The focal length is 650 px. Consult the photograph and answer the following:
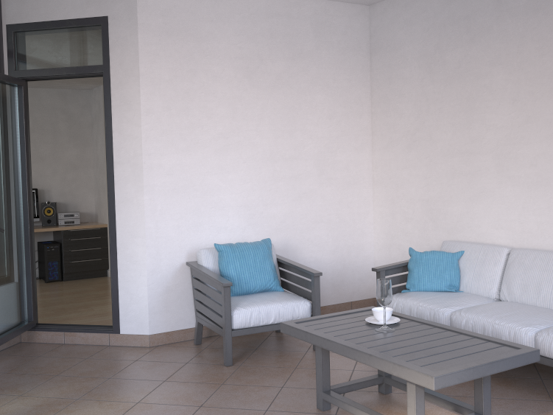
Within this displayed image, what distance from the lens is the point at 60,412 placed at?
12.6 ft

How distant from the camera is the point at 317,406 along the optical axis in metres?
3.76

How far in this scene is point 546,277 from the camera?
4365 millimetres

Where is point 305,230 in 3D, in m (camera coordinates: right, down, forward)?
(0.26, 0.21, 5.90)

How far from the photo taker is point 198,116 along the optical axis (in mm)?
5314

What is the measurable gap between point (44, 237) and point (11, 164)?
453 cm

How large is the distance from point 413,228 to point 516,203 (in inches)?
44.9

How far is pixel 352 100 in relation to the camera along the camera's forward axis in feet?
20.1

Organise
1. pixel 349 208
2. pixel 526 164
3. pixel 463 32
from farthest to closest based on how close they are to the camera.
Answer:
pixel 349 208, pixel 463 32, pixel 526 164

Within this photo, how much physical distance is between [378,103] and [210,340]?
2.67 metres

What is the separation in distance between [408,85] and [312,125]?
0.92 meters

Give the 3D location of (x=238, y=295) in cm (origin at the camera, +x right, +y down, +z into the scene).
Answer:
(-29, 67, 501)

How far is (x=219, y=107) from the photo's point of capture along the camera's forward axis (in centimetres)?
541

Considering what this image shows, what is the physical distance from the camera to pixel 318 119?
5.93m

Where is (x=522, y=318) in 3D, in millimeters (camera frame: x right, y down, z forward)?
(1532, 692, 4061)

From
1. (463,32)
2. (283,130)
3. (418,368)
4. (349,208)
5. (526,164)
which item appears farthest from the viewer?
(349,208)

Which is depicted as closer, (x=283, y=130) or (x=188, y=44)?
(x=188, y=44)

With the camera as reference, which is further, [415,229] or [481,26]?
[415,229]

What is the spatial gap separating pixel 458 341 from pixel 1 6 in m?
4.37

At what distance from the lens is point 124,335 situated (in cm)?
522

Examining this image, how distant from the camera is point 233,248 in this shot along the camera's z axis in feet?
16.7

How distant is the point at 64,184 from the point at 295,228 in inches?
194
